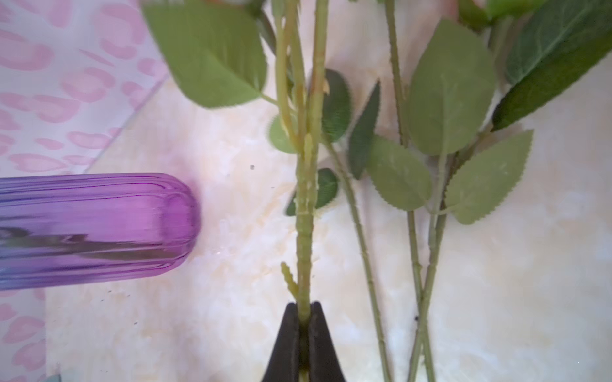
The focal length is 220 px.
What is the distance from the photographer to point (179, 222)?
221 millimetres

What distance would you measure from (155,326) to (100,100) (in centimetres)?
33.2

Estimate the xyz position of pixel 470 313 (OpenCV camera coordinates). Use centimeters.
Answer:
(9.4, 6.5, 12.7)

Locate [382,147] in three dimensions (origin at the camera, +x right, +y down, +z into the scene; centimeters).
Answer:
(4.4, -2.3, 12.7)

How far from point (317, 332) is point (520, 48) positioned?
0.482 feet

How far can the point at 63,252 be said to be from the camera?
16.2cm

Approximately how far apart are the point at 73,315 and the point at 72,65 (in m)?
0.44

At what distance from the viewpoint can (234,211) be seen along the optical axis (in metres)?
0.22

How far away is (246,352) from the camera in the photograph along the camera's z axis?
0.674 ft

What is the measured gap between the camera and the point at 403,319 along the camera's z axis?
14.3 centimetres

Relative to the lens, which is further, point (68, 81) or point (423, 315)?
point (68, 81)

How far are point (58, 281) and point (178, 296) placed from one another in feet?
0.37

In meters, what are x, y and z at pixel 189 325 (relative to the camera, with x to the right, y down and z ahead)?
(-0.133, 0.143, 0.247)

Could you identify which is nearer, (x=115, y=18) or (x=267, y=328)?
(x=267, y=328)

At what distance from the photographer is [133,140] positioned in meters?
0.34

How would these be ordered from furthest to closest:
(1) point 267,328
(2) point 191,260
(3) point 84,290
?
(3) point 84,290 → (2) point 191,260 → (1) point 267,328

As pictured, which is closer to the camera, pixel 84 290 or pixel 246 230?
pixel 246 230

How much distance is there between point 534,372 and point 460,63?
152 mm

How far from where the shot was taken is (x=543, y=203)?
116 mm

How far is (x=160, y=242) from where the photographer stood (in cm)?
20.8

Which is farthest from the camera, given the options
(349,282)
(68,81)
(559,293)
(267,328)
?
(68,81)

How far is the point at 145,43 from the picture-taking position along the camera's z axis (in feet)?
0.94

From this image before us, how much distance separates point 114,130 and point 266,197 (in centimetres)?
39.3
